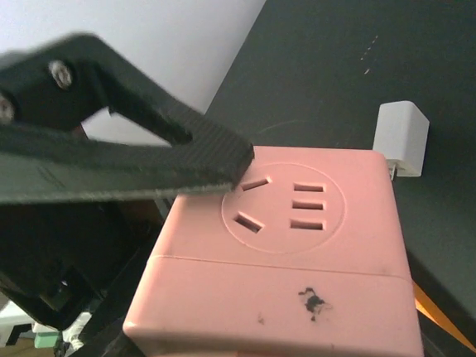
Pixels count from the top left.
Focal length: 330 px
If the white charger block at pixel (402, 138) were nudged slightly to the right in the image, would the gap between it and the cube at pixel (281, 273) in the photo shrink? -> No.
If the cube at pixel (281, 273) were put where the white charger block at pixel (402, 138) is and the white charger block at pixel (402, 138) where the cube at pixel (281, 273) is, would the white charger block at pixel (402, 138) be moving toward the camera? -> Yes.
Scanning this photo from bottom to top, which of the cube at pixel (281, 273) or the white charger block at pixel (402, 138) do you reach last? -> The white charger block.
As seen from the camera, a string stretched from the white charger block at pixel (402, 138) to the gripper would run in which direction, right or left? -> Left.
